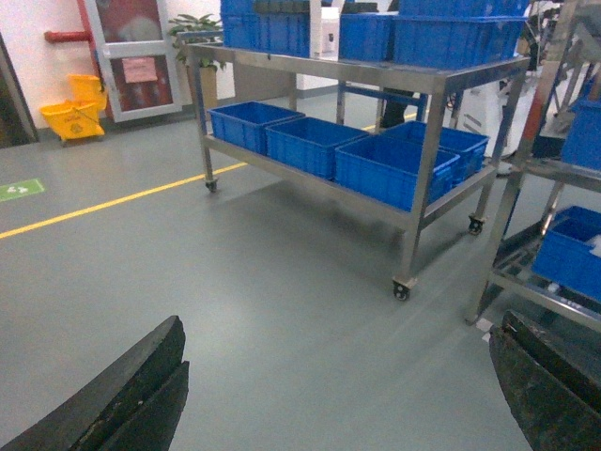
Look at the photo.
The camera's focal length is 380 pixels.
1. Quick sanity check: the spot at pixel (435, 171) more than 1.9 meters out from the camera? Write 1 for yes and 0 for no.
0
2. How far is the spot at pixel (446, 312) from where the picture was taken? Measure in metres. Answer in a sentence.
The spot at pixel (446, 312) lies at roughly 1.55 meters from the camera.
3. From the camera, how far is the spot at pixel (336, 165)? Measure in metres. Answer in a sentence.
Relative to the camera, the spot at pixel (336, 165) sits at a depth of 1.72 meters.
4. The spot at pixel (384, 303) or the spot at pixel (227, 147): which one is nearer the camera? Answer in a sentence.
Between the spot at pixel (384, 303) and the spot at pixel (227, 147), the one more in the foreground is the spot at pixel (384, 303).
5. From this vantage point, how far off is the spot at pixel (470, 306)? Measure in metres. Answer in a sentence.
Looking through the camera, the spot at pixel (470, 306) is about 1.46 meters away.
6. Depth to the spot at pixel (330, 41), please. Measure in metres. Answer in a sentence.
The image puts the spot at pixel (330, 41) at a depth of 1.55 meters.
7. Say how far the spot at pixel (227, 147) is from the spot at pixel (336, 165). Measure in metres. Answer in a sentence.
As the crow flies, the spot at pixel (227, 147) to the spot at pixel (336, 165) is 0.74 meters.
